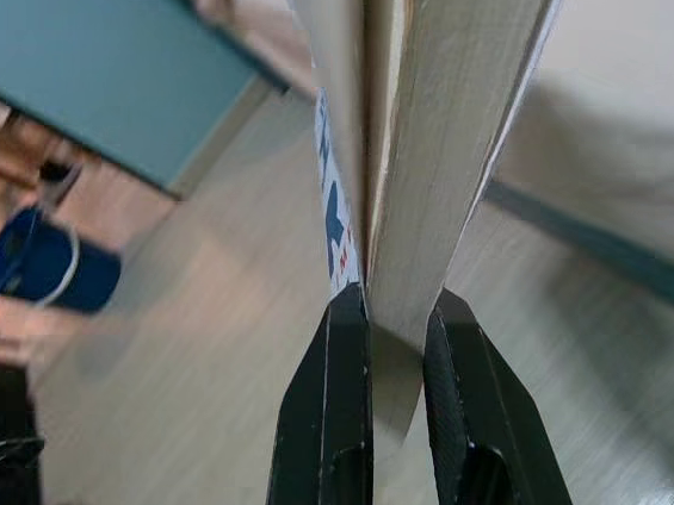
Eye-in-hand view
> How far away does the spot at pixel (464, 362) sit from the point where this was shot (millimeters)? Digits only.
74
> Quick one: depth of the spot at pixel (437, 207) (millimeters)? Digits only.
70
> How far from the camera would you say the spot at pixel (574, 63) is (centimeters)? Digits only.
32.6
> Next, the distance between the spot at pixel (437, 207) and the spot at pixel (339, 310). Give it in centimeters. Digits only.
2.7
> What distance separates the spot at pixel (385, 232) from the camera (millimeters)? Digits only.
73
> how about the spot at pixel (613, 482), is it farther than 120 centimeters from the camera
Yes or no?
no
